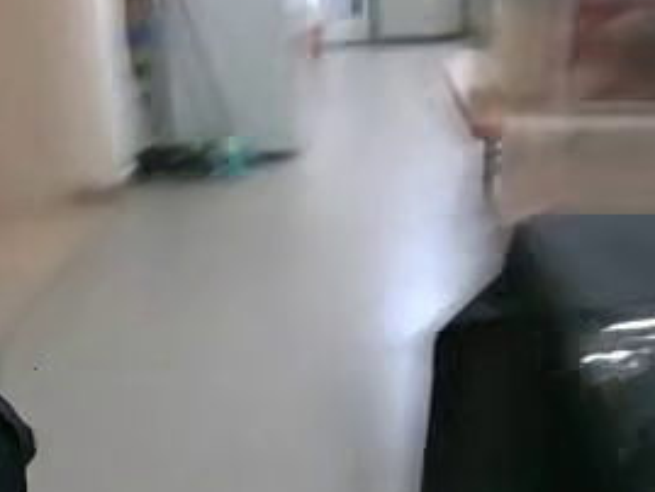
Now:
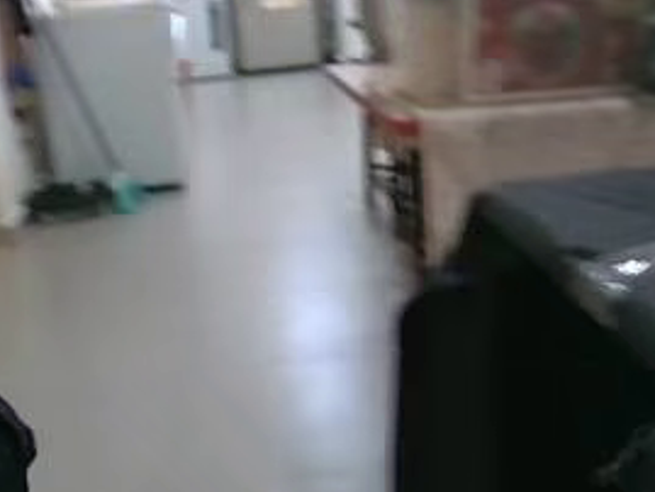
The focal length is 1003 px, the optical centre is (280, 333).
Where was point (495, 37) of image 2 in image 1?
[592, 40]
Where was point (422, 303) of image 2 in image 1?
[455, 331]
